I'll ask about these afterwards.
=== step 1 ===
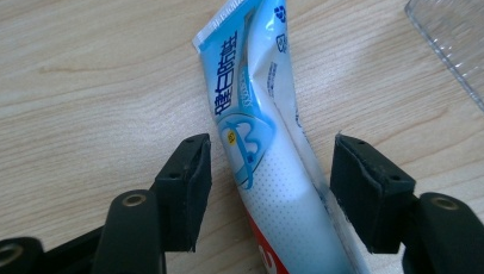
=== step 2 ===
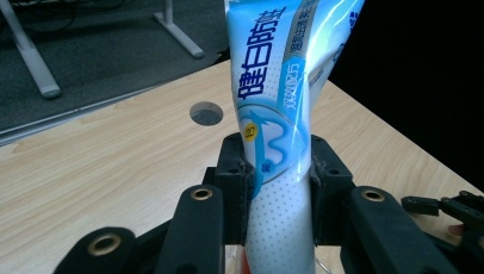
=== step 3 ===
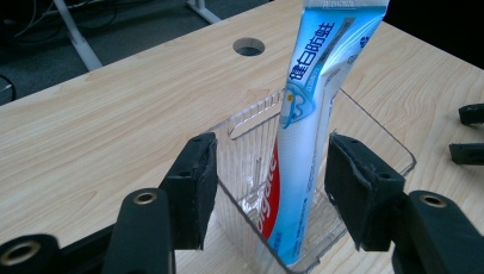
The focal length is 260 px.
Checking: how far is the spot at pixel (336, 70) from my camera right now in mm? Roughly 151 millimeters
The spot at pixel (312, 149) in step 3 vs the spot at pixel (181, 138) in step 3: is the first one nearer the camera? Yes
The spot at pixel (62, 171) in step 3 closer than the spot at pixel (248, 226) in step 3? No
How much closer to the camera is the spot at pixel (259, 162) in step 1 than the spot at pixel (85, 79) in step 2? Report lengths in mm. 1139 millimeters
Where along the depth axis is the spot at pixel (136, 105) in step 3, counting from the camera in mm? Roughly 316 millimeters
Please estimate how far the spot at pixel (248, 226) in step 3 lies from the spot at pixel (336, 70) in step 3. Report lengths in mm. Roughly 102 millimeters
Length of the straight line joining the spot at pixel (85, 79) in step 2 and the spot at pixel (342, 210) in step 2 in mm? Roughly 1412 millimeters
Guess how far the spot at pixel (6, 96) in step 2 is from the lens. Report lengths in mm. Roughly 1086 millimeters
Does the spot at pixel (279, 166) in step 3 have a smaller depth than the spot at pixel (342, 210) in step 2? No
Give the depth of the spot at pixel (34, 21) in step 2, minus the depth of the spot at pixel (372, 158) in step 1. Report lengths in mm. 1328 millimeters
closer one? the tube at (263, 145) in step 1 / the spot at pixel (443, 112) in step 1 The tube at (263, 145) in step 1
